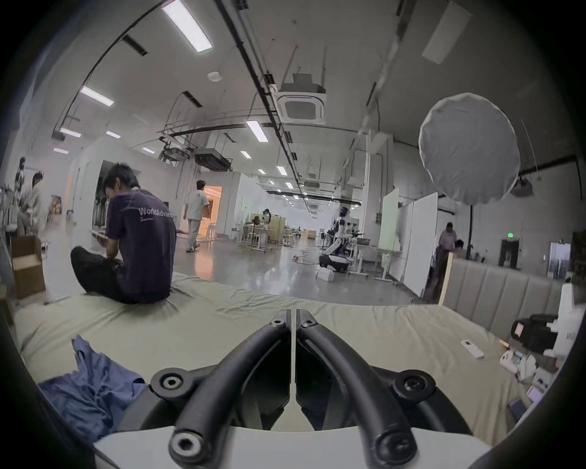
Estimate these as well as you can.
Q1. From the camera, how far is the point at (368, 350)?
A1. 18.2 in

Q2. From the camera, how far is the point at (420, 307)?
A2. 29.0 in

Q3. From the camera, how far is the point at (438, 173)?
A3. 38.6 in

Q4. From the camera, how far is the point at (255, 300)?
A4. 31.5 in

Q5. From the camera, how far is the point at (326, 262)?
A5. 134.5 in

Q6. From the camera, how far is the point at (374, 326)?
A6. 23.8 in

